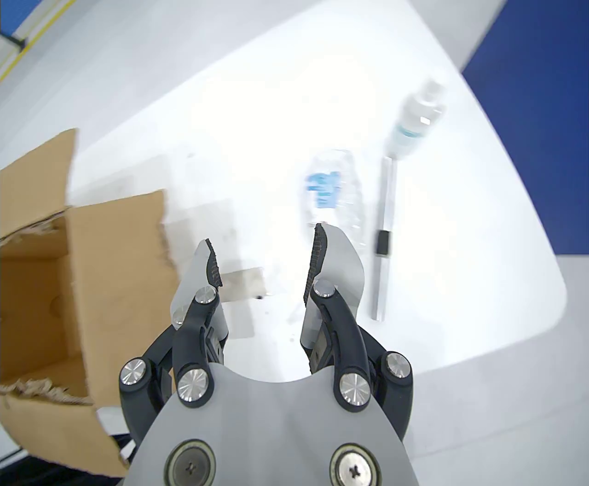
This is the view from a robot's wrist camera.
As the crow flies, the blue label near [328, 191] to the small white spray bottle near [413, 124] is 11.9 cm.
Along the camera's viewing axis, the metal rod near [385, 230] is 30.3 cm out.
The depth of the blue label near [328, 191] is 28.4 cm.
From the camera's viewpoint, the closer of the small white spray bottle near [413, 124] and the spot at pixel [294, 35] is the small white spray bottle near [413, 124].
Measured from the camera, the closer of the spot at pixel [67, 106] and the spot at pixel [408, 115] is the spot at pixel [408, 115].
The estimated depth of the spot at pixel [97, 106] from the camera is 137.0 cm.
